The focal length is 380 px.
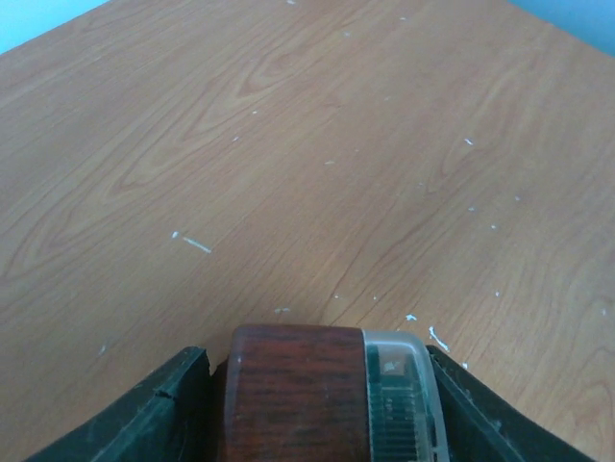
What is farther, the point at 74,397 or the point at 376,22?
the point at 376,22

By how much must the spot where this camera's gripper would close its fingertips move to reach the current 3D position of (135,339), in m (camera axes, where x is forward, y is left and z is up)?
(0.155, 0.115, -0.037)

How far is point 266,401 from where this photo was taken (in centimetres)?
6.4

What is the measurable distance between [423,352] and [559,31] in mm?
532

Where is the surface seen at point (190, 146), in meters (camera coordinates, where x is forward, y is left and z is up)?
(0.323, 0.098, 0.073)

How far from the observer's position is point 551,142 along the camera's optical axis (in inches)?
14.39

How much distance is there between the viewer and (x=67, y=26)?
0.374 meters

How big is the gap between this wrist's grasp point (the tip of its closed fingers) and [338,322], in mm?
177

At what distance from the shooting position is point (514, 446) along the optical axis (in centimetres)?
5.2

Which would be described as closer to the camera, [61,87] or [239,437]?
[239,437]

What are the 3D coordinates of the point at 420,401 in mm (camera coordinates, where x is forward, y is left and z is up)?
(76, -24, -34)

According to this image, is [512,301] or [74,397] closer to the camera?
[74,397]

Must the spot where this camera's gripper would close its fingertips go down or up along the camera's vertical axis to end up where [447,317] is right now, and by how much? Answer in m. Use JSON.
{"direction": "down", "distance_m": 0.028}

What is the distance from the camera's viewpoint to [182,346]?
25.1 centimetres

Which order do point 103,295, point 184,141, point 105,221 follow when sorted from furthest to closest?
point 184,141, point 105,221, point 103,295

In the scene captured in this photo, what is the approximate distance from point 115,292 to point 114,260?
2.4 centimetres

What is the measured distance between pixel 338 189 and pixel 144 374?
20.0cm

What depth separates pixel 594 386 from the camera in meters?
0.265

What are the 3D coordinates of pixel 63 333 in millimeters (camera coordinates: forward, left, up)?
(247, 160, -67)

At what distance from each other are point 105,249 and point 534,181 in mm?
369

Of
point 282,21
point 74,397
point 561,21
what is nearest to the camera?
point 74,397

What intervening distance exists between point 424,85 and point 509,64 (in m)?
0.114

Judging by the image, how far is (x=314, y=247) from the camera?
292 mm

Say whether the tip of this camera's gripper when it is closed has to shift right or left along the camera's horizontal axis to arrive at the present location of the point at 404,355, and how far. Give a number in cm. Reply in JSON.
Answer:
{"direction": "right", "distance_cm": 2.0}

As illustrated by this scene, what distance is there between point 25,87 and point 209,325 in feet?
0.917

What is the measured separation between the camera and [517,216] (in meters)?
0.323

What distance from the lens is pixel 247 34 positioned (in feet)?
1.289
